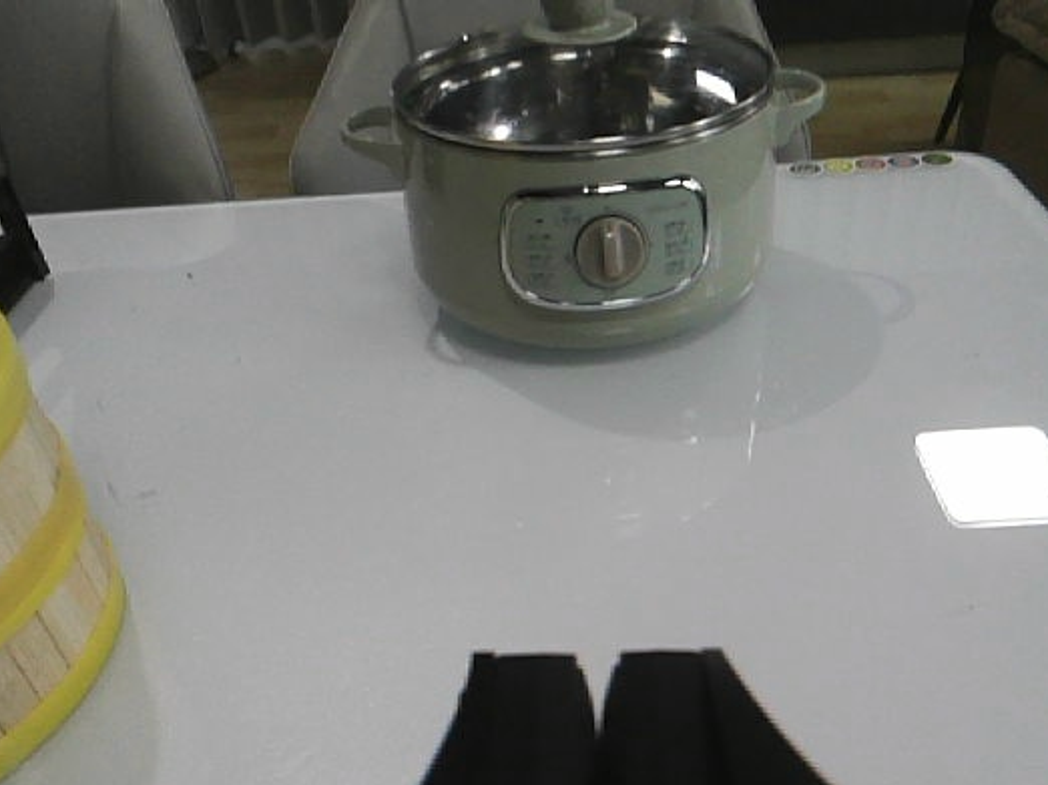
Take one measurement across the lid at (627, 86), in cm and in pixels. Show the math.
True size ≈ 23.3 cm
Opposite edges: (394, 105), (772, 75)
Size in the image = √((772 - 394)² + (105 - 75)²) = 379 px
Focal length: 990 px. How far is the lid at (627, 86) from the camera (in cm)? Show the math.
Distance from the camera = focal length · true size / size in the image = 990 · 23.3 / 379 = 60.9 cm
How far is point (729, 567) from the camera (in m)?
0.478
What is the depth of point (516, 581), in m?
0.478
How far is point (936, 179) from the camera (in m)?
0.826
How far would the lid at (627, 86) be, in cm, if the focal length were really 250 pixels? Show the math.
Distance from the camera = focal length · true size / size in the image = 250 · 23.3 / 379 = 15.4 cm
